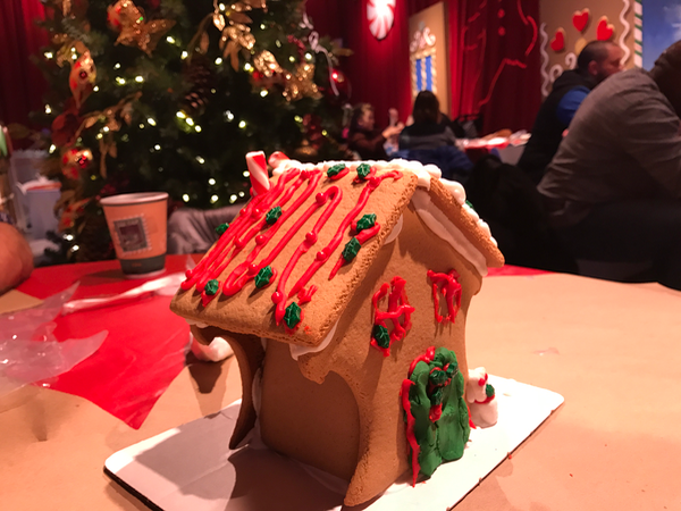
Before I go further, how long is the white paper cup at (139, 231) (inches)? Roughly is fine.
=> 4 inches
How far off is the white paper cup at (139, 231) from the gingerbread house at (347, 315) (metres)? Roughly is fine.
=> 0.44 metres
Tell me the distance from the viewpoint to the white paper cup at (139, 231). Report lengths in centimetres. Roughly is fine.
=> 80 centimetres
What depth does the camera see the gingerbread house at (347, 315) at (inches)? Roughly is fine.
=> 17 inches
